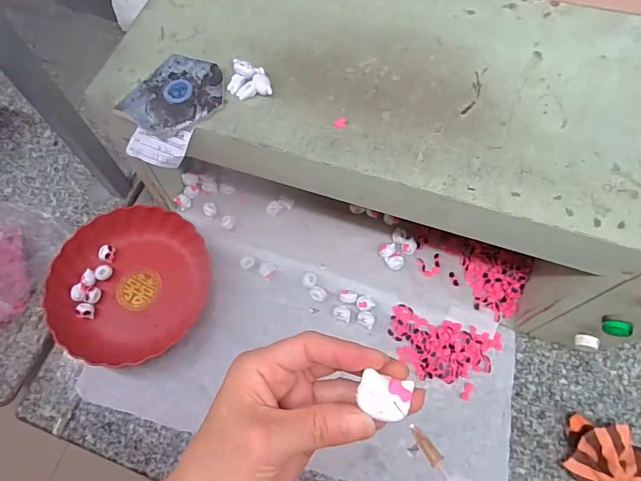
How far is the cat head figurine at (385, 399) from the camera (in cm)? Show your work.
Opposite edges: (357, 390), (411, 405)
True size ≈ 2.7 cm
Size in pixels = √((411 - 357)² + (405 - 390)²) = 56 px
Focal length ≈ 430 px
Depth = focal length × true size / size in pixels = 430 × 2.7 / 56 = 20.7 cm
